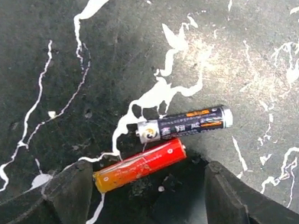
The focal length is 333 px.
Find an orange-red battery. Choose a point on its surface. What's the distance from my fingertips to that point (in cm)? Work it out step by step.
Where the fingertips would meet: at (145, 168), depth ≈ 14.9 cm
Orange-red battery: at (139, 164), depth ≈ 14.7 cm
Forward = object depth − fingertip depth = 14.7 − 14.9 = -0.2 cm
Right of the fingertips ≈ -0.3 cm
Down from the fingertips ≈ -0.2 cm
Total distance = √(forward² + right² + down²) = √((-0.2)² + (-0.3)² + (-0.2)²) = 0.4 cm
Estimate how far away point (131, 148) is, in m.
0.15
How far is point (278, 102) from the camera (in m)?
0.15
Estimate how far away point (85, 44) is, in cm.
14.5
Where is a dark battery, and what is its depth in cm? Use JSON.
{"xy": [184, 124], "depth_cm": 14.7}
